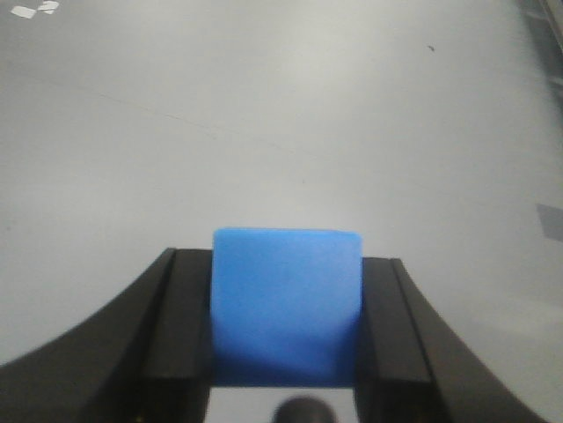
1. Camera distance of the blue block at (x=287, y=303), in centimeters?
9.8 cm.
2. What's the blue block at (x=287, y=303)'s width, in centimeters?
Around 3.3 cm across.
